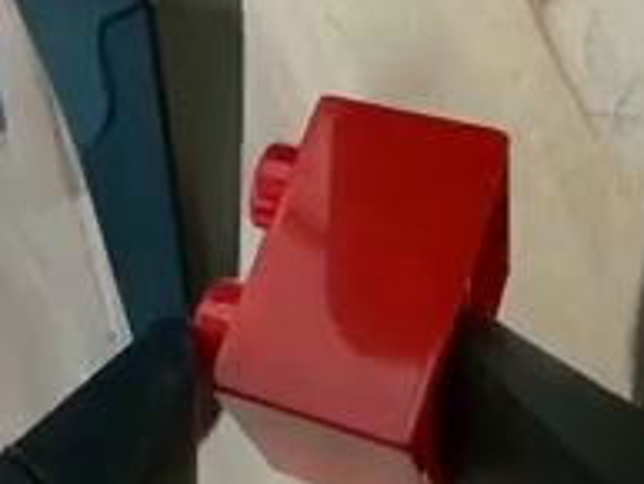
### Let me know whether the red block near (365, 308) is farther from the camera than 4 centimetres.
yep

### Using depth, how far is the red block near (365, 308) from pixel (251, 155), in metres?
0.167 metres

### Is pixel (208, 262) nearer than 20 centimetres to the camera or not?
yep

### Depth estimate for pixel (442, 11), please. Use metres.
0.272 metres

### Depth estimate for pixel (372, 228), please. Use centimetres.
10.1 centimetres

